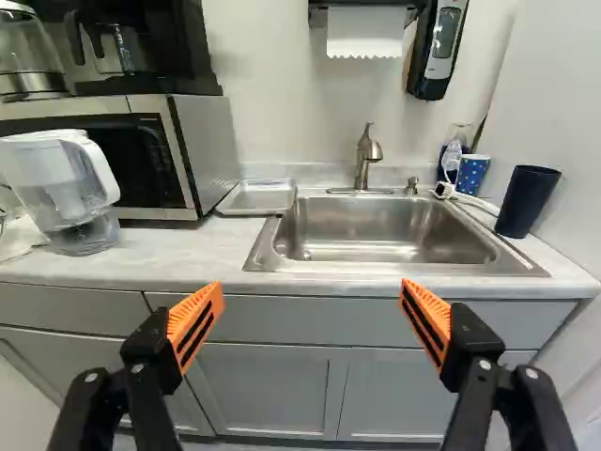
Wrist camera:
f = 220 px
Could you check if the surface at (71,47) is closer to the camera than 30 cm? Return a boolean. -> False
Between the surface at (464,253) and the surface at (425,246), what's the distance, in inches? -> 7.7 in
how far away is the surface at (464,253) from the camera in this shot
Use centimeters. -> 64.1 cm
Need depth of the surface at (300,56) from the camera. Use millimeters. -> 756 mm
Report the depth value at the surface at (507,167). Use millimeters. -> 677 mm
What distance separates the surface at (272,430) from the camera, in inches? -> 30.9 in
